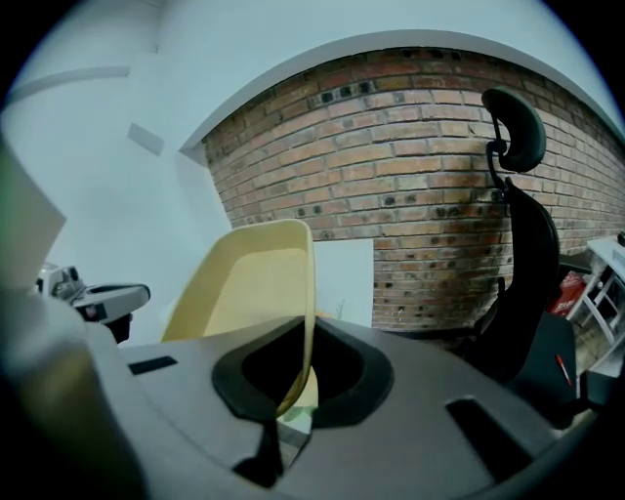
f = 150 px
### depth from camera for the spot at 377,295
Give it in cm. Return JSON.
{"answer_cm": 72.4}

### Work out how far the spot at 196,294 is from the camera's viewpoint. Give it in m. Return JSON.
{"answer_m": 0.129}

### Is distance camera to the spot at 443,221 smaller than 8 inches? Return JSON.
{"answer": false}

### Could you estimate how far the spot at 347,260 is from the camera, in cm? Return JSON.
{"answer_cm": 50.5}

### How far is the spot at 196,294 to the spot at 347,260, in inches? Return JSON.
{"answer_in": 17.7}

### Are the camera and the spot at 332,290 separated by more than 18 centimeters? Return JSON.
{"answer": true}

